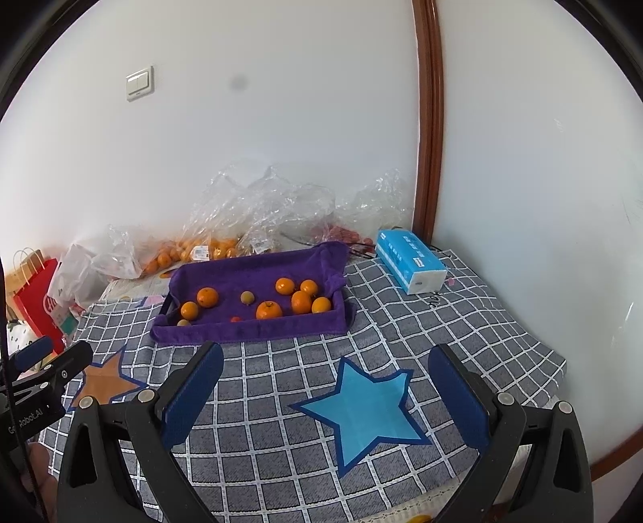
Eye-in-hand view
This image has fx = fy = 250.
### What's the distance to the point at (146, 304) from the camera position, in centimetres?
43.7 centimetres

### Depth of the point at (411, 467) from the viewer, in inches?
8.1 inches

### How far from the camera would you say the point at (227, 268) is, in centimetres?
51.8 centimetres

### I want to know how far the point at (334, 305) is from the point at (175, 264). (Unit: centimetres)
45.1 centimetres

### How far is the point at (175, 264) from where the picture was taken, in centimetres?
57.3 centimetres

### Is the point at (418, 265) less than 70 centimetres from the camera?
yep

